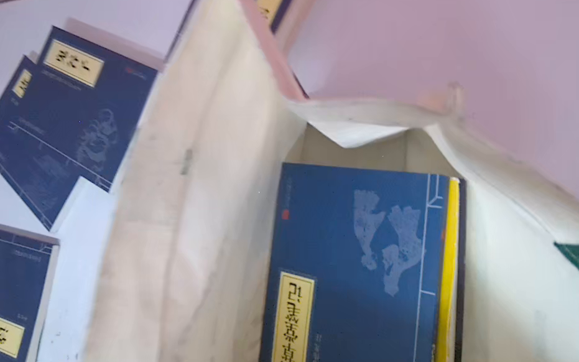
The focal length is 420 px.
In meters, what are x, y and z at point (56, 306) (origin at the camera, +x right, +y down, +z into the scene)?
(-0.255, 0.127, 0.473)

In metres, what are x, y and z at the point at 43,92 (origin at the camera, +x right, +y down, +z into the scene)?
(-0.293, -0.100, 0.502)

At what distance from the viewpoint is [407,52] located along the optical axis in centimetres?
35.9

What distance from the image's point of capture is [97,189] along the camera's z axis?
0.473m

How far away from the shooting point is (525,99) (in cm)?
31.6

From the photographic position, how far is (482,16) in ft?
1.109

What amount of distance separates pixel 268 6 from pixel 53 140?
289 millimetres

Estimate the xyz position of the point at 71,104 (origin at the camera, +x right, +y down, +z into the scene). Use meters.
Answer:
(-0.249, -0.082, 0.481)

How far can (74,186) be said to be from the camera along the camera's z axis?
47.6cm

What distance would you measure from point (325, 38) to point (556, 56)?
0.193 meters

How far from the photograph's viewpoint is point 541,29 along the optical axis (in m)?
0.319

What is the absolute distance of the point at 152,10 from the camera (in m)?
0.478

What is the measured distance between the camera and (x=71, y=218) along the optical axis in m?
0.482

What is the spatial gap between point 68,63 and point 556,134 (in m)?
0.507

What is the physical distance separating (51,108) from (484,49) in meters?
0.466

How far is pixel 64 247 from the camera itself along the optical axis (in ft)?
1.576

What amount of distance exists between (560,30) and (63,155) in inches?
19.64
